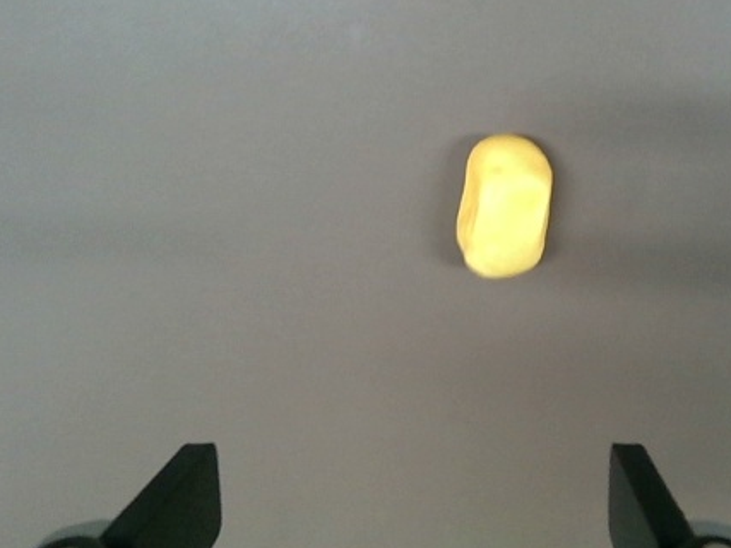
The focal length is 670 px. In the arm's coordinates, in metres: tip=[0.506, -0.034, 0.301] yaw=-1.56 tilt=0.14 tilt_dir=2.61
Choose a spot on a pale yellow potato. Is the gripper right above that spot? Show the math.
Pale yellow potato: pixel (507, 182)
Spot straight below the gripper: (470, 252)
Offset right in the image ≈ 0.022 m
Offset up in the image ≈ 0.045 m
Image right, in the arm's axes = (cos(yaw), sin(yaw)) = (cos(-1.56), sin(-1.56)) = (0.011, -1.000)
Image up, in the arm's axes = (-sin(yaw), cos(yaw)) = (1.000, 0.011)
Move = offset right * image right + offset up * image up = 0.022 * (0.011, -1.000) + 0.045 * (1.000, 0.011) = (0.045, -0.022) m
New position = tip + move = (0.506, -0.034) + (0.045, -0.022) = (0.551, -0.056) m
Length of the move = sqrt(0.045^2 + (-0.022)^2) = 0.050 m
Lined up (within 0.02 m)? 0.050 >= 0.02, so no
